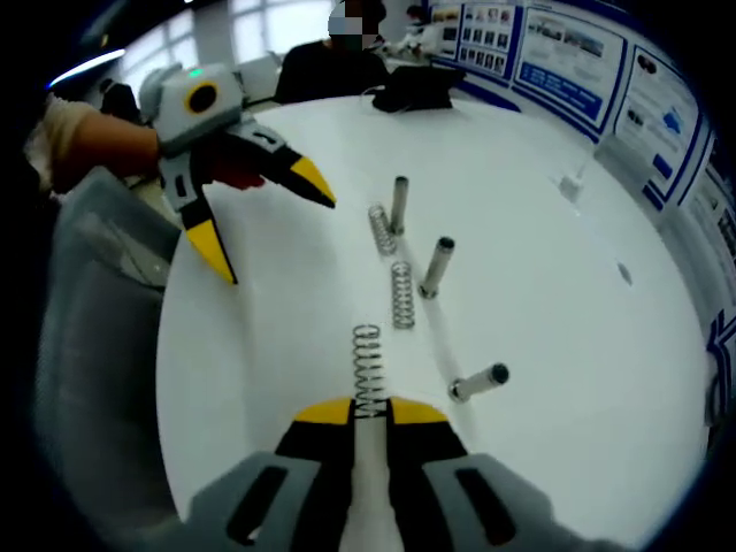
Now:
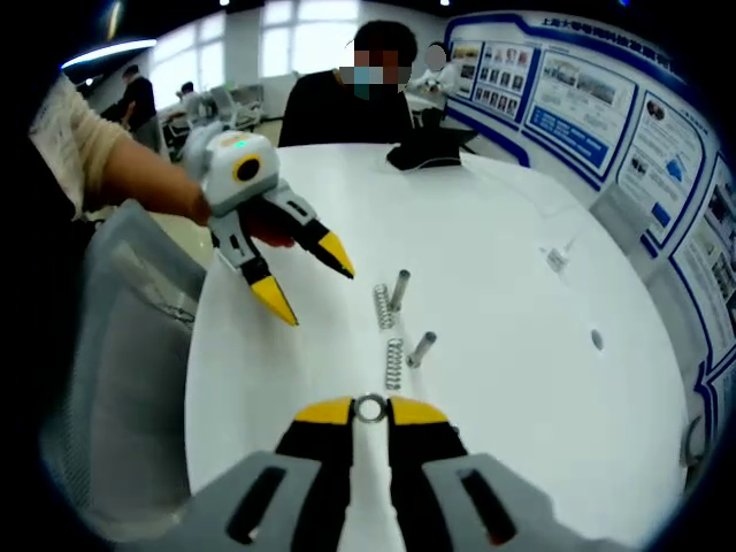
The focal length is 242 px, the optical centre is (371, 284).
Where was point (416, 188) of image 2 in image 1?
[406, 128]
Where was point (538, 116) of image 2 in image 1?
[527, 72]
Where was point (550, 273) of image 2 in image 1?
[563, 200]
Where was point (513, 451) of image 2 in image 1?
[562, 400]
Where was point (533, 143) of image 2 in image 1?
[524, 98]
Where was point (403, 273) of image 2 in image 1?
[399, 180]
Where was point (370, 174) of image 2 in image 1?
[355, 116]
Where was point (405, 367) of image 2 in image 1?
[417, 298]
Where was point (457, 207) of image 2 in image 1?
[453, 140]
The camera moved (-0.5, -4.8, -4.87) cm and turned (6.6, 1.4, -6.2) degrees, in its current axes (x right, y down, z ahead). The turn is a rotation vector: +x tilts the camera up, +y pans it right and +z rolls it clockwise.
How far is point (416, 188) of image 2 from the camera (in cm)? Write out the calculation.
In image 1: (406, 128)
Lens distortion: too large to triangulate
Depth ≈ 47.4 cm
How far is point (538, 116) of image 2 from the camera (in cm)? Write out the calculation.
In image 1: (527, 72)
Lens distortion: too large to triangulate
Depth ≈ 160.0 cm
